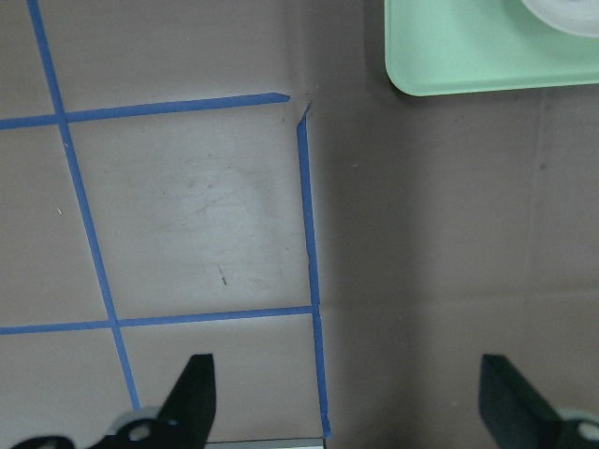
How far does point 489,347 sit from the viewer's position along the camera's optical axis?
1.706ft

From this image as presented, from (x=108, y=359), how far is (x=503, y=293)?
478 millimetres

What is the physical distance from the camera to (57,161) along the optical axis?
0.453 meters

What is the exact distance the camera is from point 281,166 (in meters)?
0.453

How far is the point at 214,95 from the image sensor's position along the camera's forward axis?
0.431 meters

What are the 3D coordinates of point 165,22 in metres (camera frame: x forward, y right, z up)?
(0.411, -0.131, 0.191)

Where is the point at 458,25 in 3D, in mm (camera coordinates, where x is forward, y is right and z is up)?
(407, 146, 187)

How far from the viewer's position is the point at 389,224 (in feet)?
1.549

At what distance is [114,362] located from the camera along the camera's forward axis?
531 mm

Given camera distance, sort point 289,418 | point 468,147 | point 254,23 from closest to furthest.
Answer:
point 254,23 → point 468,147 → point 289,418

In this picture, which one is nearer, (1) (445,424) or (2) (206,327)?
(2) (206,327)

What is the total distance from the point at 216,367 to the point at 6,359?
0.260m

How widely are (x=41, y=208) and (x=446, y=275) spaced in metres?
0.454

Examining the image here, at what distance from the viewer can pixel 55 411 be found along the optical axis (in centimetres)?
55.6

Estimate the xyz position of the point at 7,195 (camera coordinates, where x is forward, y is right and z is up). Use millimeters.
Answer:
(465, -320, 30)

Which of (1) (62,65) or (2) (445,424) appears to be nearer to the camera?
(1) (62,65)

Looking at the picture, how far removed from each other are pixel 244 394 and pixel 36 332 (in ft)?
0.862

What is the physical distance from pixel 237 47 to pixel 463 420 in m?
0.520

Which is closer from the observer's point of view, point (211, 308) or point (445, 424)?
point (211, 308)

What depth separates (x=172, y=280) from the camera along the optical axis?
495 millimetres

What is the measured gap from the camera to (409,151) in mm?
447

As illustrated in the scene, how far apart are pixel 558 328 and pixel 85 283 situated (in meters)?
0.555

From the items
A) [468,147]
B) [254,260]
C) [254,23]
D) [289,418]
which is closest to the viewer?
[254,23]
